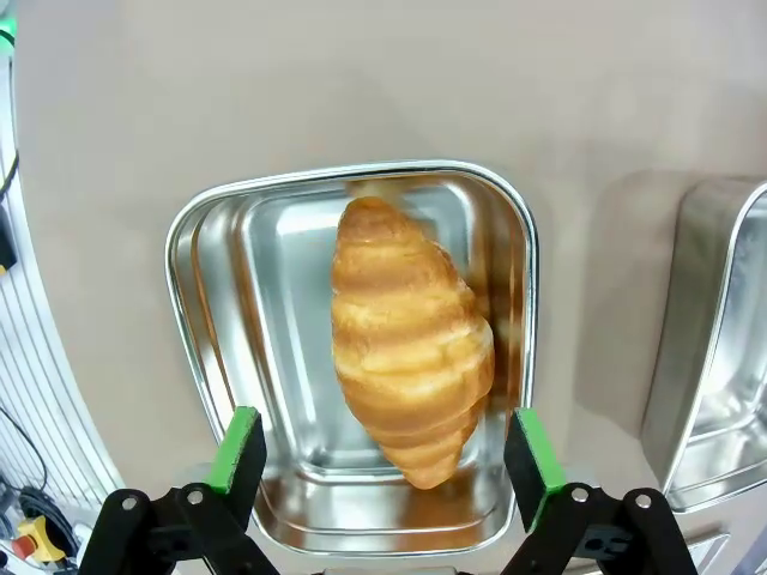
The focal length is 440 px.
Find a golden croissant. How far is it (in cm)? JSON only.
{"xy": [408, 352], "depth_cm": 16.2}
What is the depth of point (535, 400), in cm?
22.0
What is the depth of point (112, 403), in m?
0.238
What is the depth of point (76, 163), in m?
0.182
